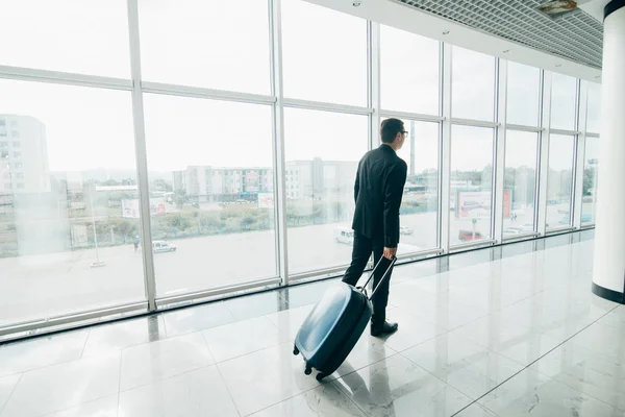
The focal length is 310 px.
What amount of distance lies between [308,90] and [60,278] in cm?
322

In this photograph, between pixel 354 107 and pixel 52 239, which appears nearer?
pixel 52 239

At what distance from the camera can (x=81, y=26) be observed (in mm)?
2797

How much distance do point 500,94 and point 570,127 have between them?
2.81 metres

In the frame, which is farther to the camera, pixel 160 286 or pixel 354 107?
pixel 354 107

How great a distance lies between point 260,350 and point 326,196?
7.72 ft

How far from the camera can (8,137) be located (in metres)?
2.57

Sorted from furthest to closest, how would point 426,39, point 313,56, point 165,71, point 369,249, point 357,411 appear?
1. point 426,39
2. point 313,56
3. point 165,71
4. point 369,249
5. point 357,411

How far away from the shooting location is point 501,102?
557 centimetres

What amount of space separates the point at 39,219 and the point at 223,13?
2722 millimetres

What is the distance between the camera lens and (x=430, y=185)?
5148 millimetres

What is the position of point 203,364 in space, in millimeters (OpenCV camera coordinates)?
(-745, 1066, 2135)

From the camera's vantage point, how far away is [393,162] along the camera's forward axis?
2291 millimetres

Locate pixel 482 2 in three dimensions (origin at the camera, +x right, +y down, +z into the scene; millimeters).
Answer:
(1562, -1887, 2861)

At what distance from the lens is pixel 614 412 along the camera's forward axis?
1607 millimetres

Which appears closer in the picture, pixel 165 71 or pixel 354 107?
pixel 165 71

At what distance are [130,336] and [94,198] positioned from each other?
4.32ft

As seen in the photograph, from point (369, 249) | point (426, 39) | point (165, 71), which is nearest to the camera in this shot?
point (369, 249)

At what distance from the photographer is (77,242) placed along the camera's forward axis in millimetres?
2900

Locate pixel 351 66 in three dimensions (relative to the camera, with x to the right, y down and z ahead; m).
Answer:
(0.52, -1.90, 4.17)

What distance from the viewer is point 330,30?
407cm

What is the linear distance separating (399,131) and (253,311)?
83.3 inches

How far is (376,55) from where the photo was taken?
13.7 ft
